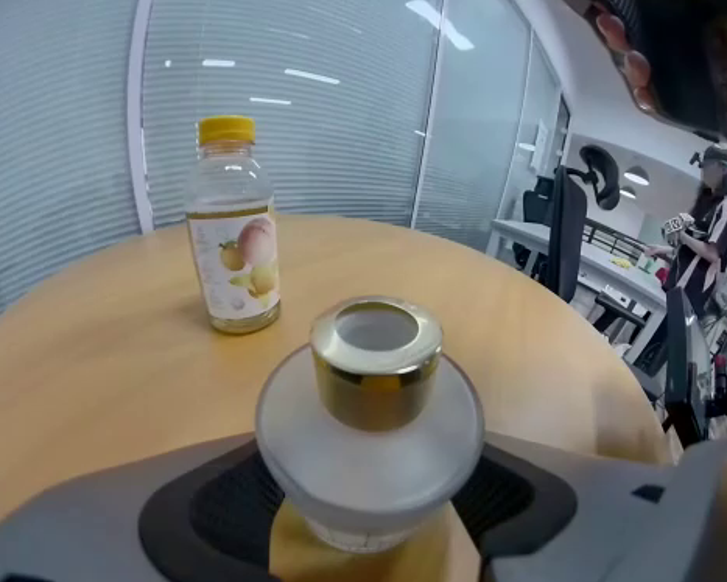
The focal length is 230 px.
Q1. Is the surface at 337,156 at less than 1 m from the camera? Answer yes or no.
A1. yes

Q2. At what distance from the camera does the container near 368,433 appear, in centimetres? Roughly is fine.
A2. roughly 5 cm

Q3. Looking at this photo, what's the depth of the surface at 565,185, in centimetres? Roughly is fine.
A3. roughly 44 cm

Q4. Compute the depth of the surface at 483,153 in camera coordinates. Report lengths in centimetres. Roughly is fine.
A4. roughly 126 cm

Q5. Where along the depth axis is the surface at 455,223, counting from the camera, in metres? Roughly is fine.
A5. roughly 1.39 m

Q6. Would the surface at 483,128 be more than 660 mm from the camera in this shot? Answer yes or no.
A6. yes

